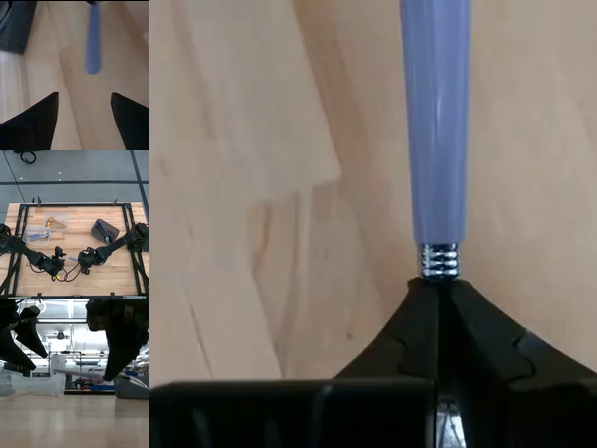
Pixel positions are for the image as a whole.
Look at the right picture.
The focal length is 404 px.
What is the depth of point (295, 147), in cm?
16.4
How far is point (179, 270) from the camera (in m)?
0.166
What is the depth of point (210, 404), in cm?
3.4
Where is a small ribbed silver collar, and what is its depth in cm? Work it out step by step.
Position in the image: (440, 260)
Opposite edges: (420, 262), (458, 260)
Size in pixels = sqrt((458 - 420)^2 + (262 - 260)^2) = 38 px
Physical size: about 1.0 cm
Distance from the camera = focal length * physical size / size in pixels = 404 * 1.0 / 38 = 10.6 cm
